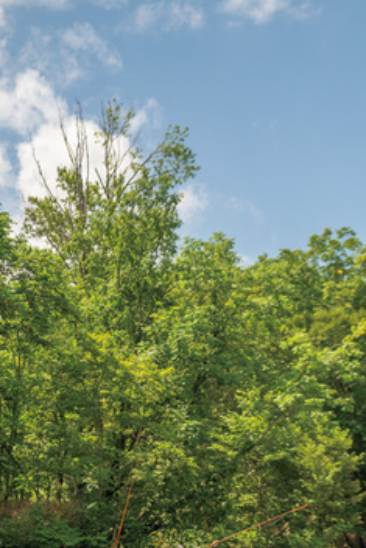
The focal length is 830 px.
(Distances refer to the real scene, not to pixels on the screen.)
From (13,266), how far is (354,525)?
22.1 m

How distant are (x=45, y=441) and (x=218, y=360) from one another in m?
9.98

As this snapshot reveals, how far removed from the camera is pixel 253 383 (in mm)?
40079

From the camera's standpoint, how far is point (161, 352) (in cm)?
3775

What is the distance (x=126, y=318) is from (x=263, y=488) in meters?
11.0

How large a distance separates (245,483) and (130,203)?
16276 mm

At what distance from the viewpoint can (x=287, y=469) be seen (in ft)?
129

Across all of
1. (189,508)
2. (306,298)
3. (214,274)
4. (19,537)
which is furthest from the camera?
(306,298)

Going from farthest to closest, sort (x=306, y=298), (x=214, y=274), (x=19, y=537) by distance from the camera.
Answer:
(x=306, y=298)
(x=214, y=274)
(x=19, y=537)

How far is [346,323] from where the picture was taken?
172ft

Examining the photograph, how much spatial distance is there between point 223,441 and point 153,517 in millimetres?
4845

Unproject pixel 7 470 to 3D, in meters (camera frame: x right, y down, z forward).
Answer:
(-7.11, 7.97, 33.16)

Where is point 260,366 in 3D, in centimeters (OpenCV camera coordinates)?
(390, 465, 4115)

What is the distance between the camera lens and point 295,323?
5296 centimetres

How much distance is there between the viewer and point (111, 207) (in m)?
44.5

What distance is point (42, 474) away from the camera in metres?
33.0

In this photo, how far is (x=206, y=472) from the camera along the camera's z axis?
3611 cm

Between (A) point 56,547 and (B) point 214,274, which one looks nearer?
(A) point 56,547

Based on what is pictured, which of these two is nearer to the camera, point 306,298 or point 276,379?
point 276,379

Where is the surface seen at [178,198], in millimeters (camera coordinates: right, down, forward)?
(-252, -4140, 46171)

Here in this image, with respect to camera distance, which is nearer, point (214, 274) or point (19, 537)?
point (19, 537)

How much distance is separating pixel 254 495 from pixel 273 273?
19.8 metres

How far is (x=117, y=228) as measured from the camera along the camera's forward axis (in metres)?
42.6
